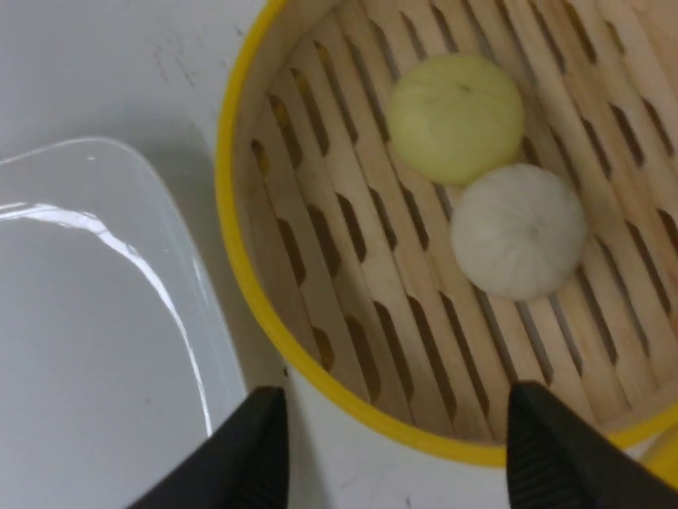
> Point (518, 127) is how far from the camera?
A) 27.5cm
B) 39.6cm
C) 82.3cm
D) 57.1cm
A
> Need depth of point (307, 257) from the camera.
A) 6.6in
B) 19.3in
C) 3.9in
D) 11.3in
D
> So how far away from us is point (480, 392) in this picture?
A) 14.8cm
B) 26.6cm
B
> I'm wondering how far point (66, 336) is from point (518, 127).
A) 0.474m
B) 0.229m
B
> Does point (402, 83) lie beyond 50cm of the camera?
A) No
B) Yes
A
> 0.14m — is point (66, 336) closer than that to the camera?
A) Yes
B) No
B
